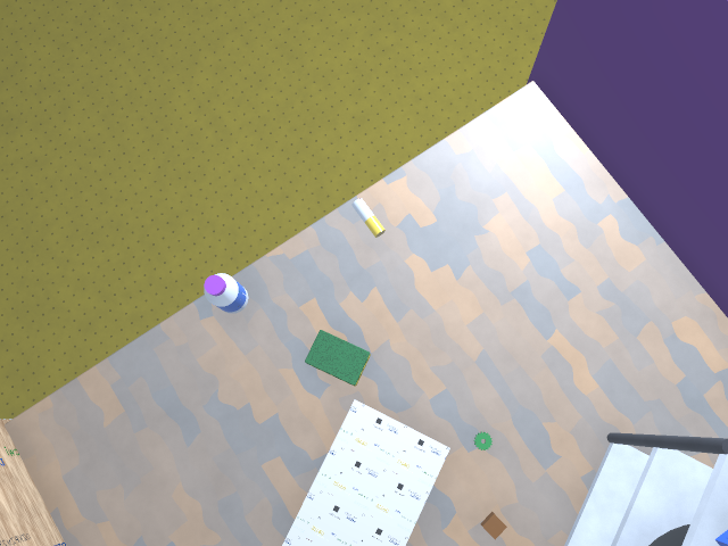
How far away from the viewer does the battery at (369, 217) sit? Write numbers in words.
One hundred nine centimetres

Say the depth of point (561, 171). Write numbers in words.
One hundred eleven centimetres

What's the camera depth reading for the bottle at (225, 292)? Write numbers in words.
One hundred centimetres

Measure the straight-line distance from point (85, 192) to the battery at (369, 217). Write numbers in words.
One hundred forty-three centimetres

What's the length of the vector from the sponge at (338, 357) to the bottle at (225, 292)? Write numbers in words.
Twenty centimetres

